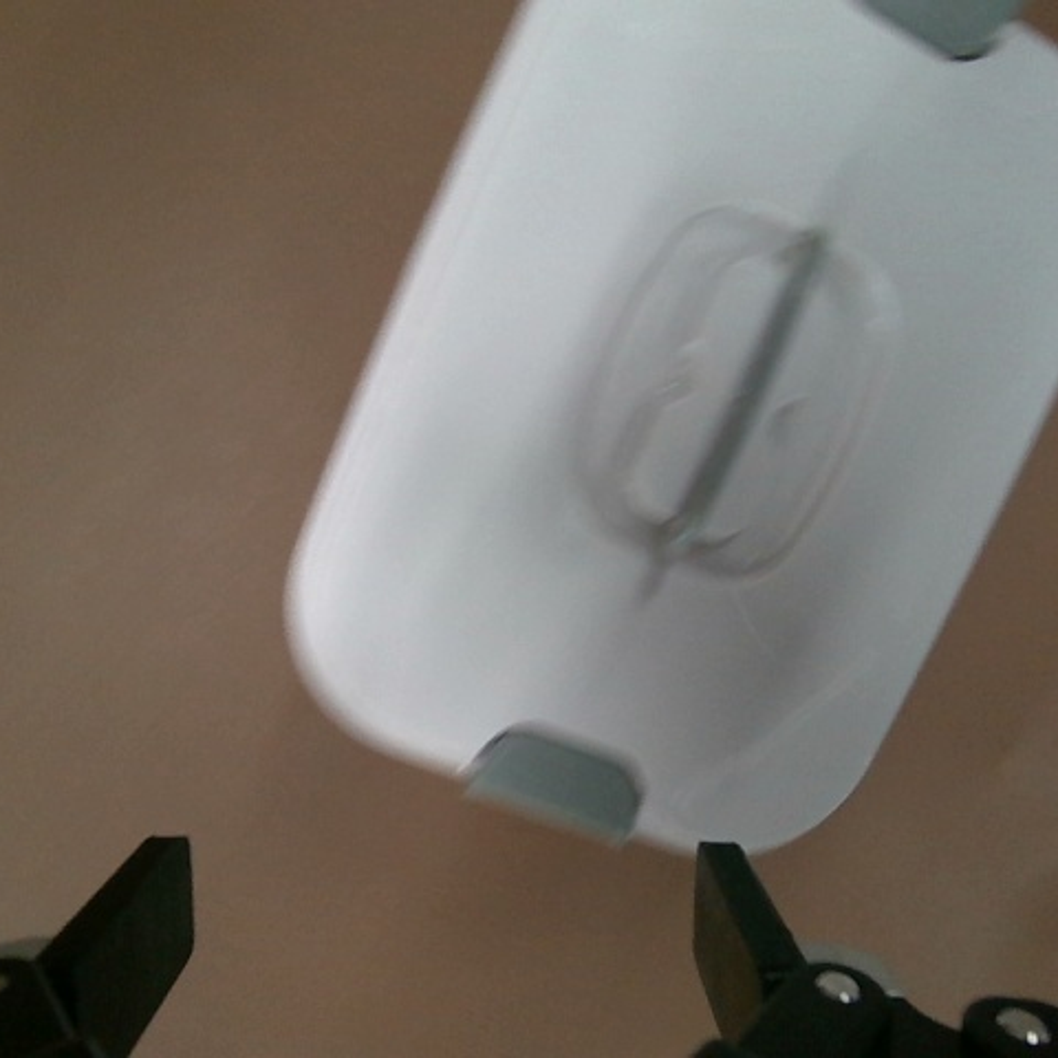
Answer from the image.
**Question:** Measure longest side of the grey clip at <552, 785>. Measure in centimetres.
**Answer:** approx. 6.2 cm

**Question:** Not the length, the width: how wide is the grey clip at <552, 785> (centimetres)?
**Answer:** approx. 3.0 cm

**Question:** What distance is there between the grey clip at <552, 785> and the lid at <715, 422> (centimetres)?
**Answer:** approx. 14.5 cm

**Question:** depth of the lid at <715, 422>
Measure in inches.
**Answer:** approx. 12.4 in

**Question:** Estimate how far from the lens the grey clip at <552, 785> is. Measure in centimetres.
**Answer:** approx. 30.5 cm

